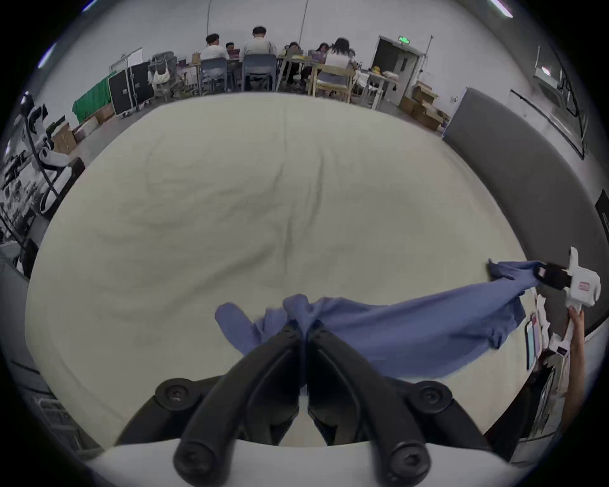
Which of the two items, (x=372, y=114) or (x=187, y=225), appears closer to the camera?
(x=187, y=225)

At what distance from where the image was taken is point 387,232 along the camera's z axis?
0.295m

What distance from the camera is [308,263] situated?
9.54 inches

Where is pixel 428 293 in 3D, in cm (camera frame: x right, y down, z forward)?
(20.1, 7.9, 24.1)

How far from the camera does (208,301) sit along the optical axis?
0.193 m

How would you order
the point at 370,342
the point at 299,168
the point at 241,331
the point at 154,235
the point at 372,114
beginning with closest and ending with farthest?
1. the point at 370,342
2. the point at 241,331
3. the point at 154,235
4. the point at 299,168
5. the point at 372,114

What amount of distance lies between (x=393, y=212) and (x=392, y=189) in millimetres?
80

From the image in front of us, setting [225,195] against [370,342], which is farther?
[225,195]

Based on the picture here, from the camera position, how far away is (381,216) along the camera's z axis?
316mm

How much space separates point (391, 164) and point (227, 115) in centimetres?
58.6

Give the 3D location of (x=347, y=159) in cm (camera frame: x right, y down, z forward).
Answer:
(10.6, -21.0, 40.8)

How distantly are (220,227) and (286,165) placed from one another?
7.85 inches

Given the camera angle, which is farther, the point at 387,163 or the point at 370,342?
the point at 387,163

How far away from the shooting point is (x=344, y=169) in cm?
38.2

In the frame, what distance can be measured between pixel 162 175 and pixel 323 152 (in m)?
0.387

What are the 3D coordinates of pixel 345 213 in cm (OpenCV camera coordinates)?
(6.9, -5.3, 30.2)

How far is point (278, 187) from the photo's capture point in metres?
0.315

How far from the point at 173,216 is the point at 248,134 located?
0.315m

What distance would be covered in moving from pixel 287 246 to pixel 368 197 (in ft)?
0.655

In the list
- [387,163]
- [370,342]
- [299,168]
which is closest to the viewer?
[370,342]

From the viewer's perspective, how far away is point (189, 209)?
0.859 feet

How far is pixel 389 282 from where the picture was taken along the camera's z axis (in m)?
0.243

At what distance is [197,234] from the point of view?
0.786 ft
